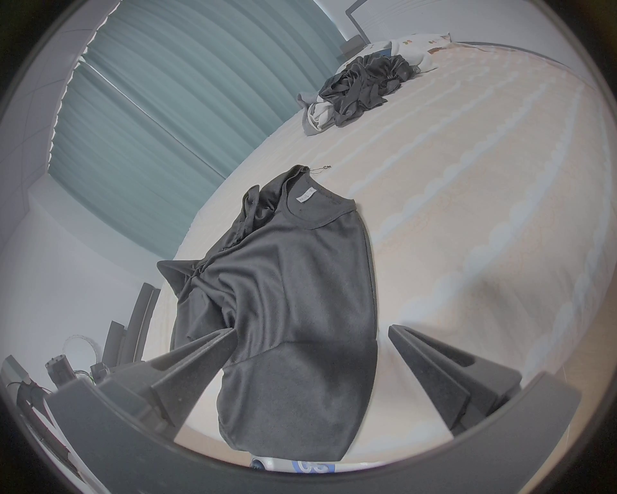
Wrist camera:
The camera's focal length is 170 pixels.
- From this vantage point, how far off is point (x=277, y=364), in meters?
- 0.132 m
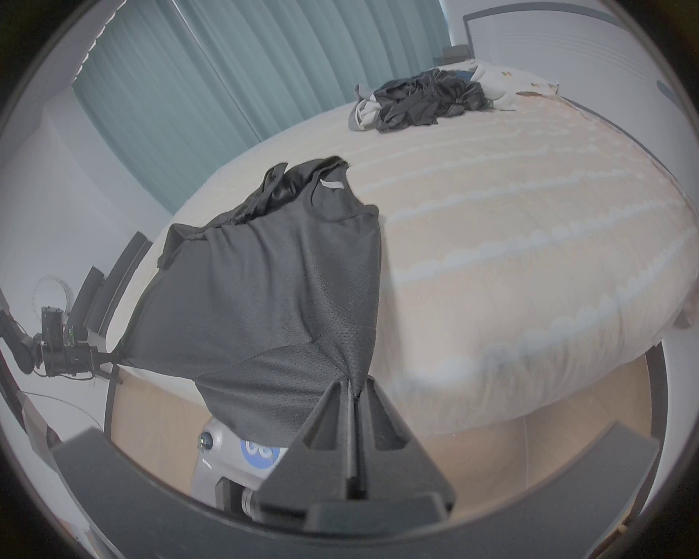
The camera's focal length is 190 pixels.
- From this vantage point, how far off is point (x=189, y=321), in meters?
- 0.190 m
